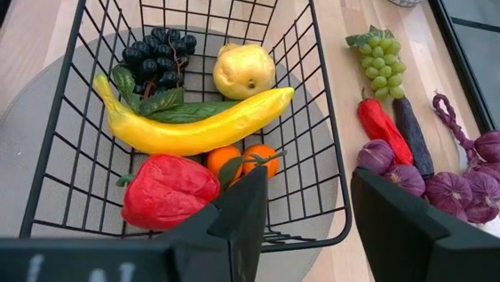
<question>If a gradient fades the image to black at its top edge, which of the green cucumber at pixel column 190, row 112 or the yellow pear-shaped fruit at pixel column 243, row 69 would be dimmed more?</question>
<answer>The yellow pear-shaped fruit.</answer>
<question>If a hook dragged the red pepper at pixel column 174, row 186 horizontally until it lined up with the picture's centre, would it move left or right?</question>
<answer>Right.</answer>
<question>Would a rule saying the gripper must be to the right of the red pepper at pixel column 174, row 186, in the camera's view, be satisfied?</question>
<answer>Yes.</answer>
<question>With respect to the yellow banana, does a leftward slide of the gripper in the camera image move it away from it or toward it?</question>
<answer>Toward it.</answer>
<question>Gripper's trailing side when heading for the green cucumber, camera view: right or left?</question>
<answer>Right.</answer>
